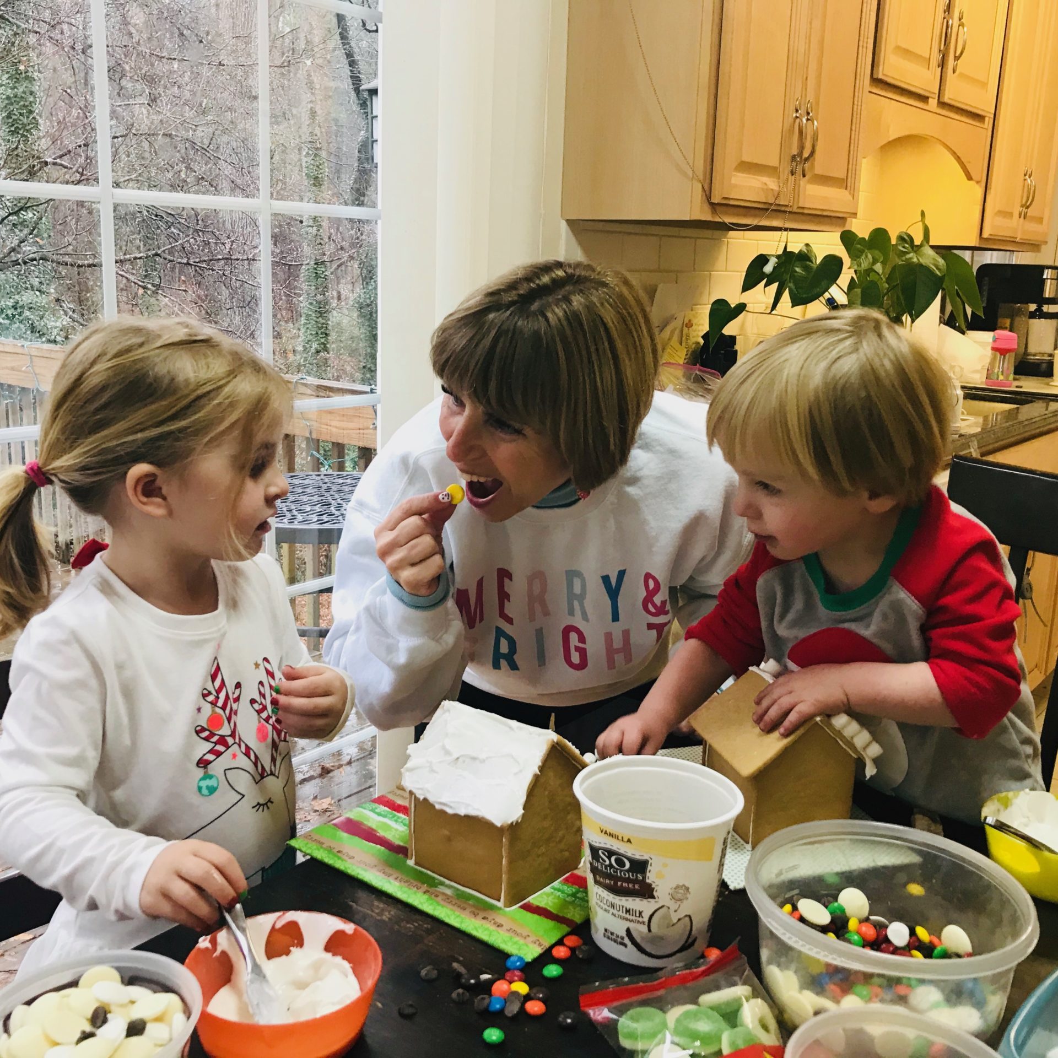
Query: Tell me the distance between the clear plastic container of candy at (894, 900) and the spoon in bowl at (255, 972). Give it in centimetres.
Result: Approximately 43.2 centimetres.
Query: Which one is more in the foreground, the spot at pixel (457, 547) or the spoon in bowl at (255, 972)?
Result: The spoon in bowl at (255, 972).
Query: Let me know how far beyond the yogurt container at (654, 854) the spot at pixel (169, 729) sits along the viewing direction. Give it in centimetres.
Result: Approximately 23.5 centimetres.
